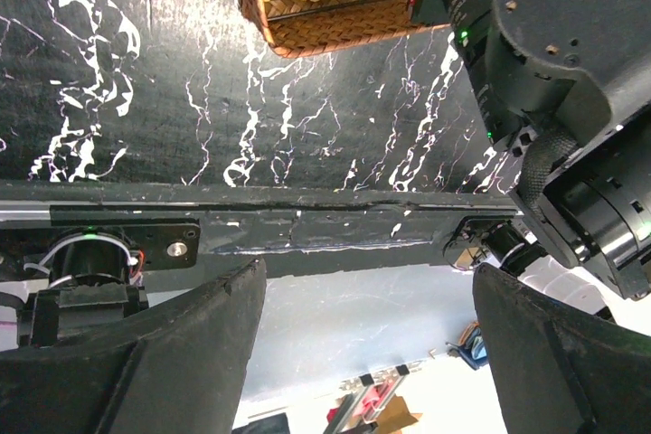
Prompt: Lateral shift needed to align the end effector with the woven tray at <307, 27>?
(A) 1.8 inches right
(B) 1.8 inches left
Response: (B) 1.8 inches left

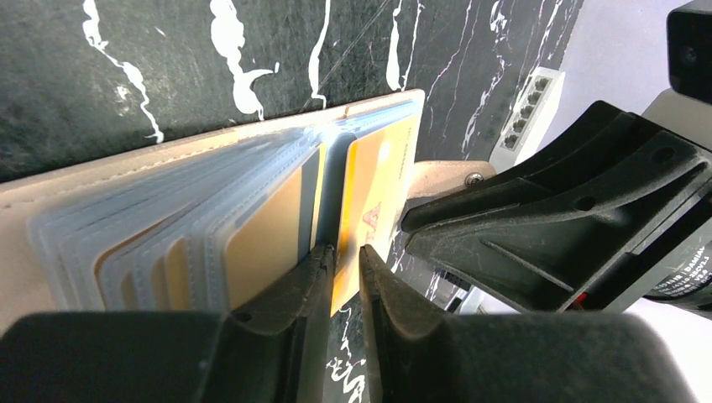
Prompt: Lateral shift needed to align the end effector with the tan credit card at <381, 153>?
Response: 0.6 inches right.

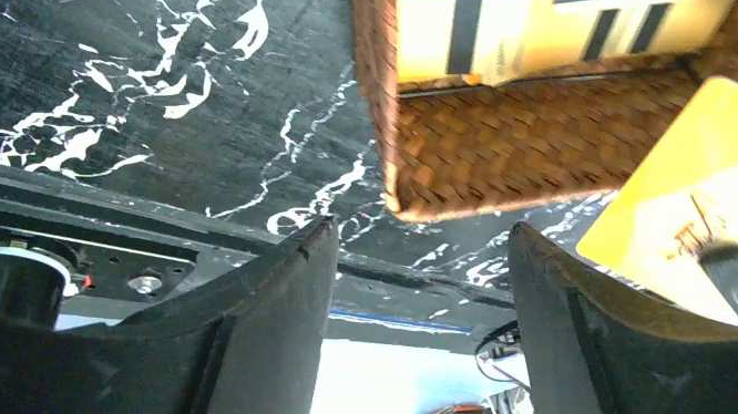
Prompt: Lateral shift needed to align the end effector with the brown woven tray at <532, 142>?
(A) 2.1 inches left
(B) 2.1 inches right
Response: (B) 2.1 inches right

